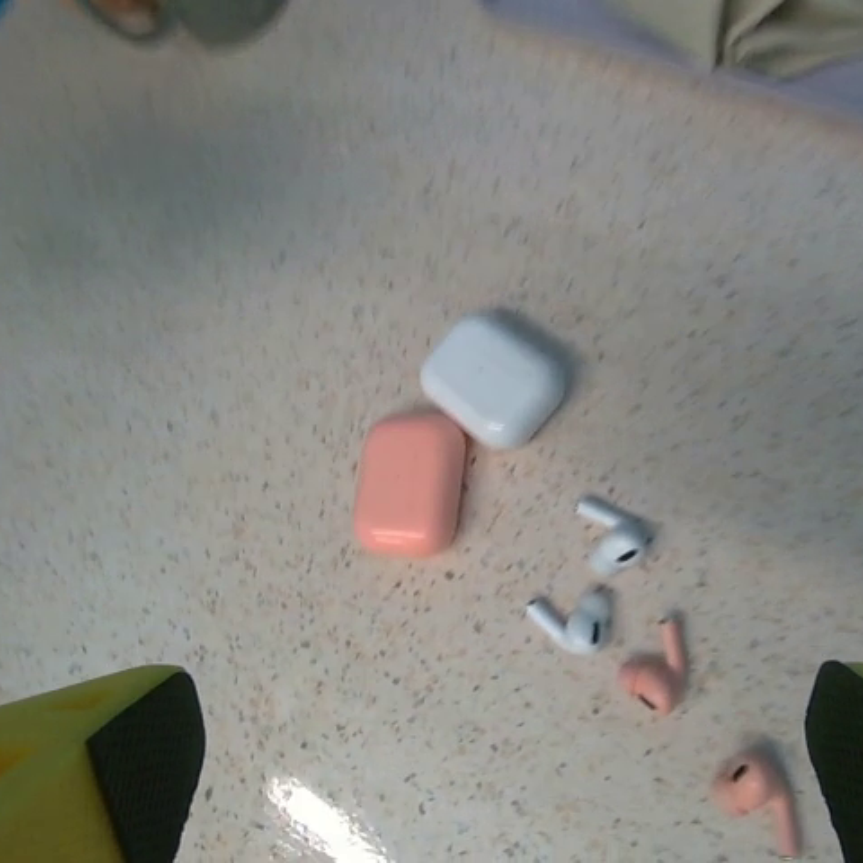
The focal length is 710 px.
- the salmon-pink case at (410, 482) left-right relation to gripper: left
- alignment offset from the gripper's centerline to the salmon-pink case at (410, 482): 1 inch to the left, 3 inches down
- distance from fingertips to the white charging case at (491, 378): 8 inches
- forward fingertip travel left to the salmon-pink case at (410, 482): 7 inches
